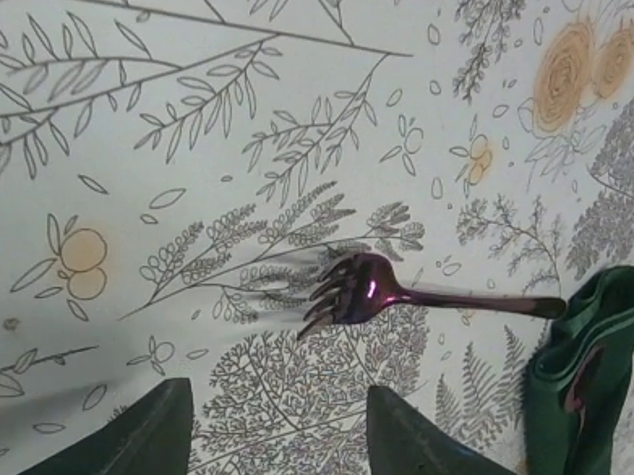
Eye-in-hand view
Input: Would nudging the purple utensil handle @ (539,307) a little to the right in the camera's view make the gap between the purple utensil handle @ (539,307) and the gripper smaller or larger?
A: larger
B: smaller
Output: A
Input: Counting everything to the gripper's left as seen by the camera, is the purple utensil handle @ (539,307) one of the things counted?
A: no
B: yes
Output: A
